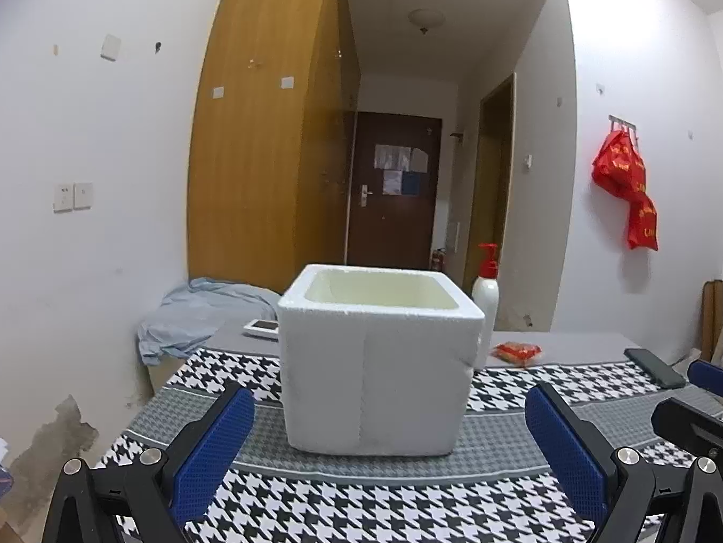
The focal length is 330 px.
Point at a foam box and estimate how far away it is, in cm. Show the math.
Location: (376, 362)
Endpoints: (279, 356), (476, 369)
Span in the image = √((476 − 279)² + (369 − 356)²) = 197 px
Real span ≈ 17.3 cm
Depth = focal length × real span ÷ span in the image = 330 × 17.3 ÷ 197 = 29.0 cm
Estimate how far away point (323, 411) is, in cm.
28.3
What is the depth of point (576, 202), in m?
1.324
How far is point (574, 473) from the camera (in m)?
0.069
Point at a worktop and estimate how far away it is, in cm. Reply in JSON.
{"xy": [386, 510], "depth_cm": 24.2}
